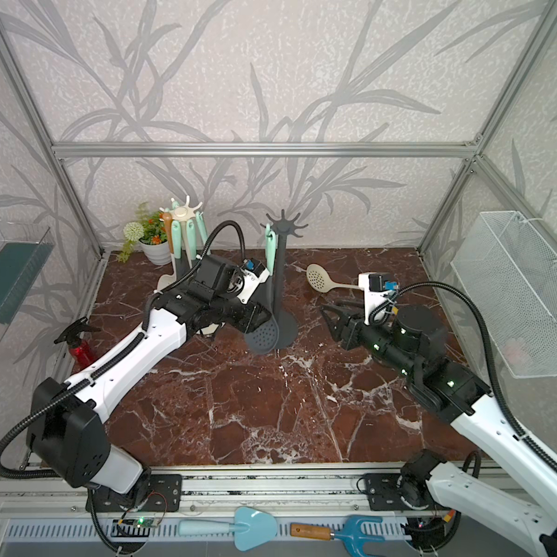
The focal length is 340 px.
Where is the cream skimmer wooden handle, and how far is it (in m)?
(168, 216), 0.727 m
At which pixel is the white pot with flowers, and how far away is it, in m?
(153, 247), 1.097 m
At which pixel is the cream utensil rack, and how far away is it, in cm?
(184, 213), 74.3 cm
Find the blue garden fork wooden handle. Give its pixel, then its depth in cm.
(353, 522), 69.9 cm
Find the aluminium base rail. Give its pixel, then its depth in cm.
(288, 490), 76.4 cm
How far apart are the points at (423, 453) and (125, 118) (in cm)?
105.8
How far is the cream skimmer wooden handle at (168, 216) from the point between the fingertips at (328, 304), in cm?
38.3
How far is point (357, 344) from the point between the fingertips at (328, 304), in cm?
10.3
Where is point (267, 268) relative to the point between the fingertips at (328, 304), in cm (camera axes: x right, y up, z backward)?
-12.4, 7.5, -3.1
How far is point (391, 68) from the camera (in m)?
0.828
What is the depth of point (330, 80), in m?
0.845
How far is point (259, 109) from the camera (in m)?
0.899
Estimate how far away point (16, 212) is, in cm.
84.8
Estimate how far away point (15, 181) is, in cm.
84.8
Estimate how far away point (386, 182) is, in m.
1.068
